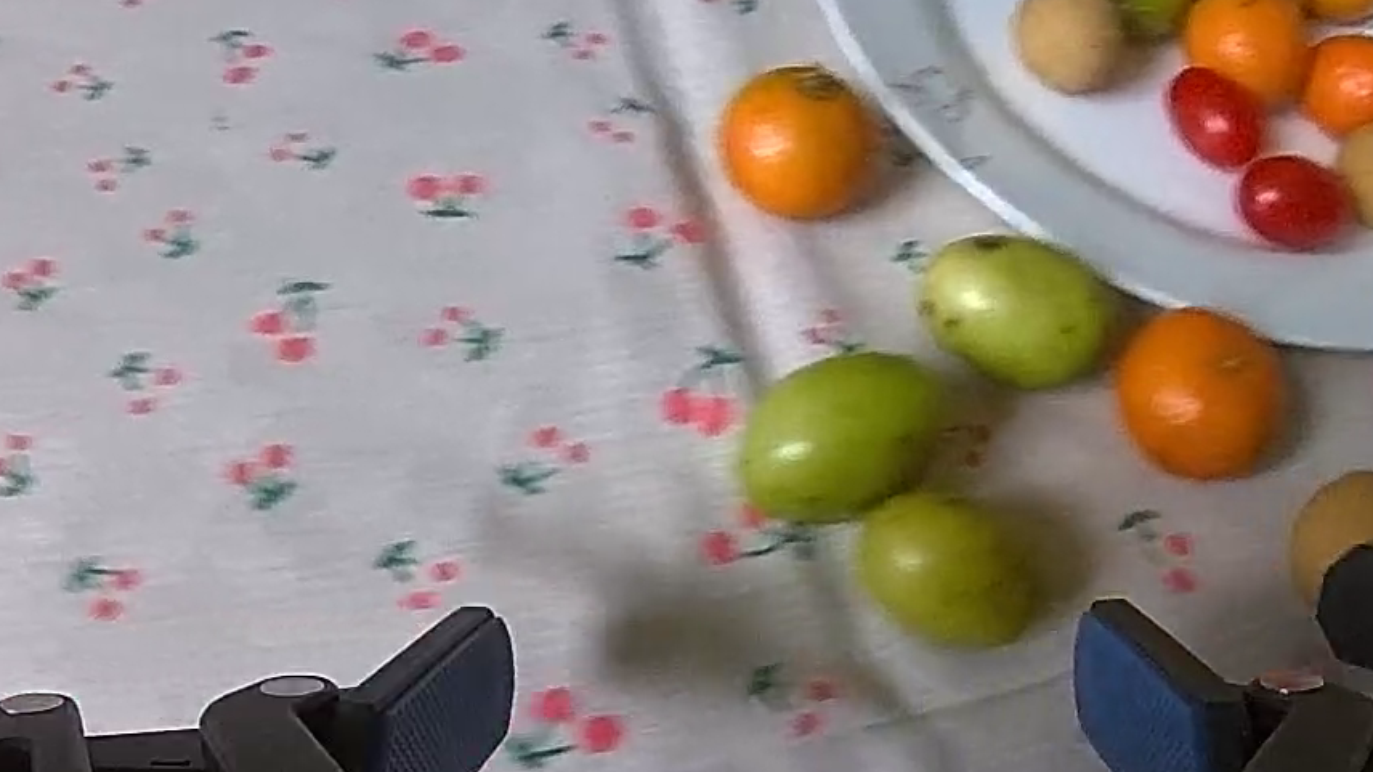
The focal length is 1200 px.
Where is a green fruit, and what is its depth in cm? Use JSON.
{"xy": [841, 434], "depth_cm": 18.8}
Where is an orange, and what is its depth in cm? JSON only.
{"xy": [1242, 28], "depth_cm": 26.9}
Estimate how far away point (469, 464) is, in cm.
19.5
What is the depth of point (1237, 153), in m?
0.262
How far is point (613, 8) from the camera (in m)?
0.271
